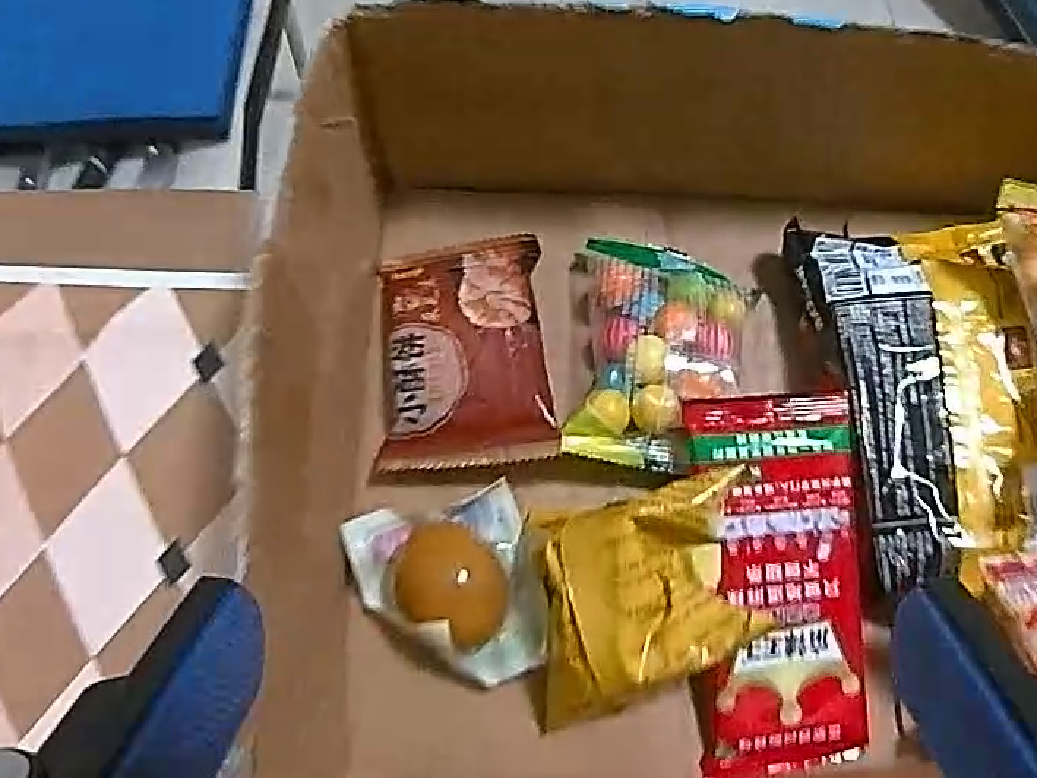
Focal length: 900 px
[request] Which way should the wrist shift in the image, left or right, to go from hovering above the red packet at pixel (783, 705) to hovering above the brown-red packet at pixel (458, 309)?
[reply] left
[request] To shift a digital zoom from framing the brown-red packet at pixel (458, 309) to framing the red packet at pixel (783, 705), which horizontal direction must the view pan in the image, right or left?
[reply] right
